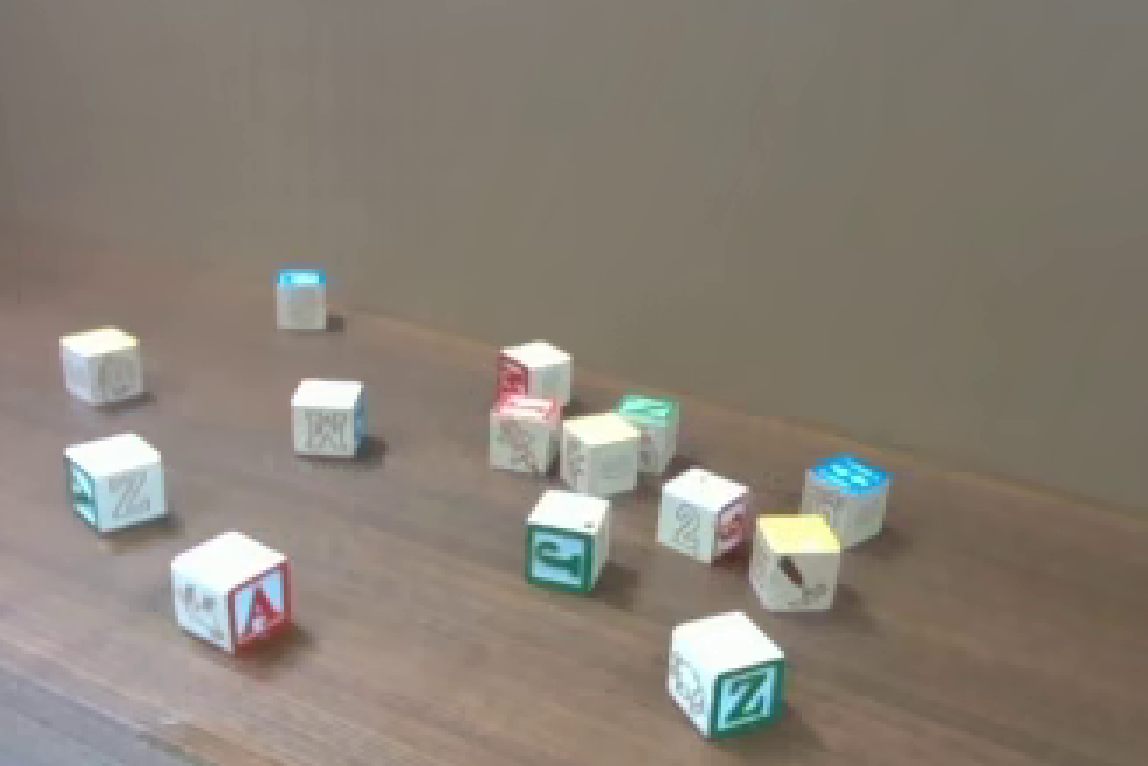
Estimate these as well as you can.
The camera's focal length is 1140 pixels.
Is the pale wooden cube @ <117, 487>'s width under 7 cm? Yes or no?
yes
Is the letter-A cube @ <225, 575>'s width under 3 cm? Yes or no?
no
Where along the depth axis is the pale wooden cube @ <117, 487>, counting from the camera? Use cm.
48.2 cm from the camera.
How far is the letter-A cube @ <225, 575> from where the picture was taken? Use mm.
That's 414 mm.
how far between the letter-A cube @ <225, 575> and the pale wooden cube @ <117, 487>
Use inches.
I get 4.1 in.
